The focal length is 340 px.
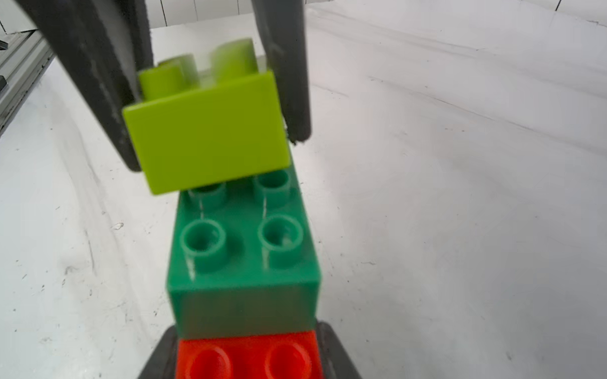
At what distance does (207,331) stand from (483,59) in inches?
17.11

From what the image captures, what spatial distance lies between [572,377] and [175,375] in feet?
0.601

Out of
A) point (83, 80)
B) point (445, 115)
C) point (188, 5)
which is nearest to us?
point (83, 80)

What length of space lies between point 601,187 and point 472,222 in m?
0.099

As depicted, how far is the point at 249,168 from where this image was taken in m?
0.077

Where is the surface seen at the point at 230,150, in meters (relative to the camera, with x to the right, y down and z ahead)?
(-0.017, -0.008, 0.074)

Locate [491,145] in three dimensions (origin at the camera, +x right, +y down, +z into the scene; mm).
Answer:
(146, -36, 297)

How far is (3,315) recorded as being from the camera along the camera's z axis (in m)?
0.177

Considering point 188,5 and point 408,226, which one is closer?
point 408,226

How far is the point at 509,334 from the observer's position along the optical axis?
0.629ft

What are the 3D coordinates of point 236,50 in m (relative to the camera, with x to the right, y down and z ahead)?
(-0.016, -0.030, 0.075)

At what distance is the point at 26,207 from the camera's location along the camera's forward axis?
23.3cm

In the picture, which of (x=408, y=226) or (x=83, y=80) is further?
(x=408, y=226)

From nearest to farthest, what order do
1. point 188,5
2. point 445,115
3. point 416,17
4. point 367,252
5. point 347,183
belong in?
point 367,252 < point 347,183 < point 445,115 < point 416,17 < point 188,5

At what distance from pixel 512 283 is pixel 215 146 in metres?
0.198

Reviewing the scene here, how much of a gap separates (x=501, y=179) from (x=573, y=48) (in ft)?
0.866

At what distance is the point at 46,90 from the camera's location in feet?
1.192

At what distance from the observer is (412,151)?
0.290 m

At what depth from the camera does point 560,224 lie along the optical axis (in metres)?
0.242

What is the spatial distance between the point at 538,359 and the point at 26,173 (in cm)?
36.6

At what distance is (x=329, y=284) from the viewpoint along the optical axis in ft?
0.669

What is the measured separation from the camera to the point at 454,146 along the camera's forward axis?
0.968 feet

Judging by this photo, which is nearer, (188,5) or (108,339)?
(108,339)
